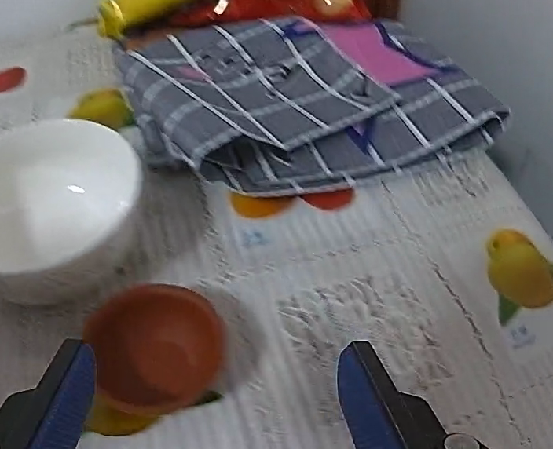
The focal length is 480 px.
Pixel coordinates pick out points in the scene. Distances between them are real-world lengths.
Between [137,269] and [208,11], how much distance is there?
0.977 feet

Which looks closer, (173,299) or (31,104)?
(173,299)

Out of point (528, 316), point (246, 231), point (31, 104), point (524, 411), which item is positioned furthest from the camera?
point (31, 104)

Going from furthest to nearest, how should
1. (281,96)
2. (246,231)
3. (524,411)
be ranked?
(281,96)
(246,231)
(524,411)

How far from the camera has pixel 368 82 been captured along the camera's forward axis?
1.188 ft

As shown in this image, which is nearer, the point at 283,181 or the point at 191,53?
the point at 283,181

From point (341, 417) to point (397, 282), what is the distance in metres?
0.088

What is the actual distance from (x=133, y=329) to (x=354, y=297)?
122mm

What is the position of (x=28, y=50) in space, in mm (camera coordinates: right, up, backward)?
(-274, 199, -469)

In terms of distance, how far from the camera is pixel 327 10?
42.5 cm

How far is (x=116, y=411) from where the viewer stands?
0.218 meters

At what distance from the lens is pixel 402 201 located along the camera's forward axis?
0.320m

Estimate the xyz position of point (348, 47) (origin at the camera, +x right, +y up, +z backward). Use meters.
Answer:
(0.062, 0.147, -0.383)

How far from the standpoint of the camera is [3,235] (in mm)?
266

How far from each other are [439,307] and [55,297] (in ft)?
0.686

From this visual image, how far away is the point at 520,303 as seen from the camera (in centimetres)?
26.1

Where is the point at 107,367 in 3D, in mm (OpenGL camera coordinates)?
(-81, -70, -218)

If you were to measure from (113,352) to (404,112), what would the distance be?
0.855ft

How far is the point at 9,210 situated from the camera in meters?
0.274

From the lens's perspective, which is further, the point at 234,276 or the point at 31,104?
the point at 31,104

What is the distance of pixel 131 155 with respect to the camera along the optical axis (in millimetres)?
259

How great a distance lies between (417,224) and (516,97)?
26.0 cm

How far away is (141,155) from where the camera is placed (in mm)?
350
